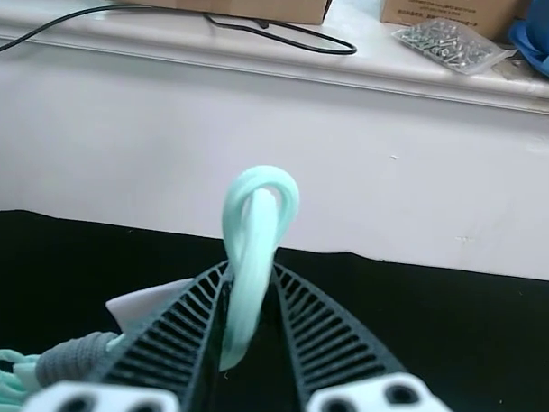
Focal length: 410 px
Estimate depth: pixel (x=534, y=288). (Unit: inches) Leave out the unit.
20.7

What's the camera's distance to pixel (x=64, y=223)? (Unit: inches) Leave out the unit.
21.1

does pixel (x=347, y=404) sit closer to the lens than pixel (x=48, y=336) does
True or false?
true

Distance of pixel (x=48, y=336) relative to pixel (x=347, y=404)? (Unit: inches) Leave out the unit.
17.3

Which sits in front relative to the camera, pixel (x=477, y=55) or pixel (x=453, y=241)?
pixel (x=477, y=55)

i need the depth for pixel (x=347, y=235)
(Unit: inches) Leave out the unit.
21.1

